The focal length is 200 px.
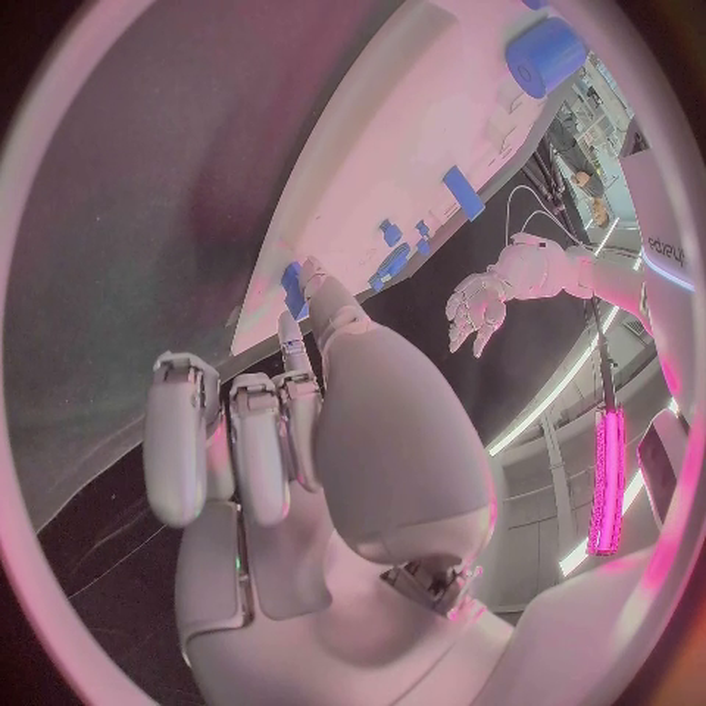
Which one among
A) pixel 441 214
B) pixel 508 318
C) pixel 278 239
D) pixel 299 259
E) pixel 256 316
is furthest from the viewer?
pixel 508 318

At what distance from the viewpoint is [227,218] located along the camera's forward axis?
0.066 meters

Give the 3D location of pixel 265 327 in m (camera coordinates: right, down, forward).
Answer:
(-0.079, -0.019, 0.182)

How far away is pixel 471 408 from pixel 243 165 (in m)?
1.484

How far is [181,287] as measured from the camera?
0.073m

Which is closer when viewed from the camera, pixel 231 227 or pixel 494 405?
pixel 231 227

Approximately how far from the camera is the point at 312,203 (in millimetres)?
78

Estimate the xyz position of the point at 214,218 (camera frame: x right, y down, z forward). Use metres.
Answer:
(-0.052, -0.042, 0.061)

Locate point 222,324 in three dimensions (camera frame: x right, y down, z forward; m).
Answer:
(-0.089, -0.016, 0.125)

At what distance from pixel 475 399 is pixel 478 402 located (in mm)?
32

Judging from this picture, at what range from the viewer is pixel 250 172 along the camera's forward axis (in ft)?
0.188

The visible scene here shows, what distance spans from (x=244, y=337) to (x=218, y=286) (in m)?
0.074

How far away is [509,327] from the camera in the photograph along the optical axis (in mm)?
968

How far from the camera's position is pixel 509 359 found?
3.322 ft

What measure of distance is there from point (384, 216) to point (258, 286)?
10.0 centimetres

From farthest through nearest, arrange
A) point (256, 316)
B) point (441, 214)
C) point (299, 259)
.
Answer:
point (441, 214), point (256, 316), point (299, 259)

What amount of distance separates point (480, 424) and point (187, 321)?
157.0 cm

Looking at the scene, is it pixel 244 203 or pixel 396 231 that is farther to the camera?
pixel 396 231

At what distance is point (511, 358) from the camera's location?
39.63 inches

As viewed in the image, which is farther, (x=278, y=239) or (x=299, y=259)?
(x=299, y=259)

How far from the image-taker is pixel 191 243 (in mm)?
61

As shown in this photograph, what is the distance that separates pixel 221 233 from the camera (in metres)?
0.070

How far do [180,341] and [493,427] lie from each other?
1630mm
